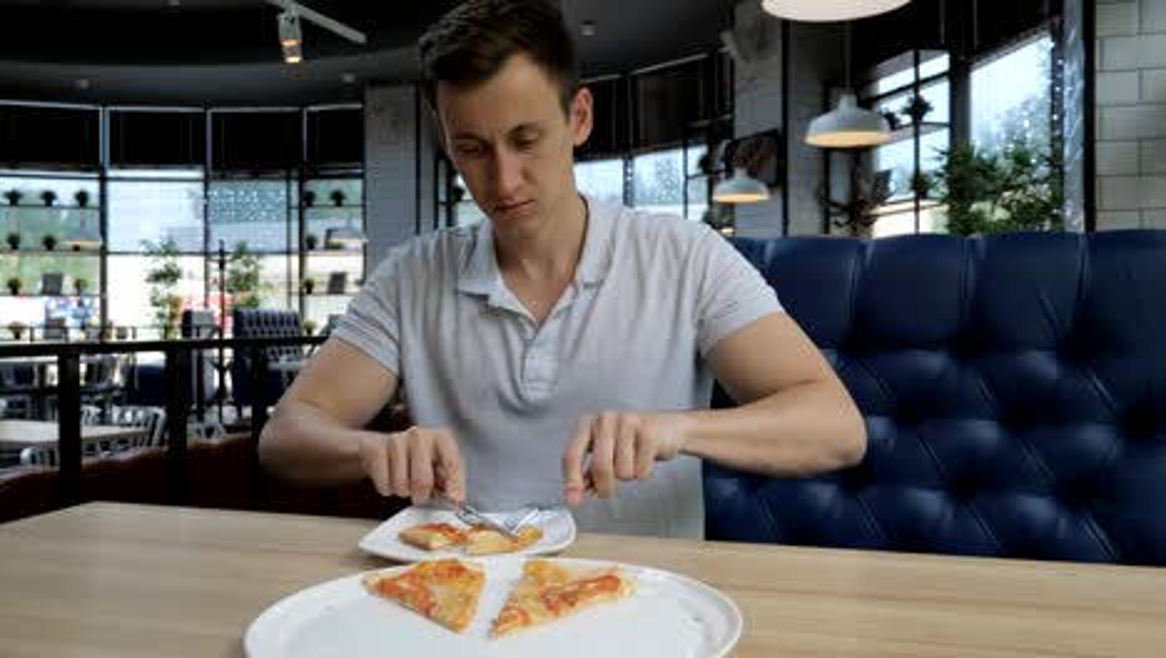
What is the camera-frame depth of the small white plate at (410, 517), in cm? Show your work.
Edge pixels: (361, 538), (576, 538)
Real size across the view ≈ 22.9 cm
Size in the image = 576 - 361 = 215 px
Focal length ≈ 980 px
Distance from the camera = focal length * real size / size in the image = 980 * 22.9 / 215 = 104.4 cm
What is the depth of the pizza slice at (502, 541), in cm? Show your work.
Edge pixels: (464, 542), (540, 539)
Real size across the view ≈ 7.7 cm
Size in the image = sqrt((540 - 464)^2 + (542 - 539)^2) = 76 px
Distance from the camera = focal length * real size / size in the image = 980 * 7.7 / 76 = 99.3 cm
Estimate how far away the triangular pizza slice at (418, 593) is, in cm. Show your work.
Edge pixels: (368, 577), (470, 625)
Real size across the view ≈ 9.3 cm
Size in the image = sqrt((470 - 368)^2 + (625 - 577)^2) = 113 px
Distance from the camera = focal length * real size / size in the image = 980 * 9.3 / 113 = 80.7 cm
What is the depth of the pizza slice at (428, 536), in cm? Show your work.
Edge pixels: (398, 538), (465, 535)
Real size across the view ≈ 6.9 cm
Size in the image = sqrt((465 - 398)^2 + (538 - 535)^2) = 67 px
Distance from the camera = focal length * real size / size in the image = 980 * 6.9 / 67 = 100.9 cm
